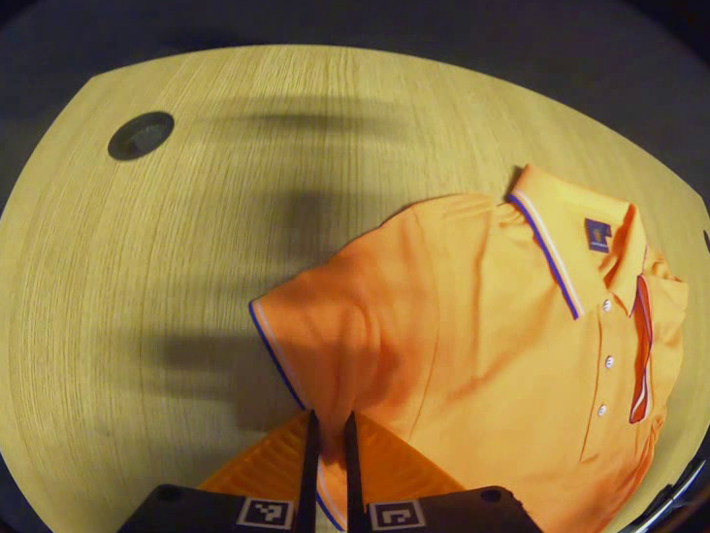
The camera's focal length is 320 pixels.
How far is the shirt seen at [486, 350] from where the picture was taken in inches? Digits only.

6.7

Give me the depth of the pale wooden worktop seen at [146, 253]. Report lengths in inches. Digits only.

6.3

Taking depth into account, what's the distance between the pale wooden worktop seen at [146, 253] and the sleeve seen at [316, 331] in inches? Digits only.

4.7

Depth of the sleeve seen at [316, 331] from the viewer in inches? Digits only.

6.1

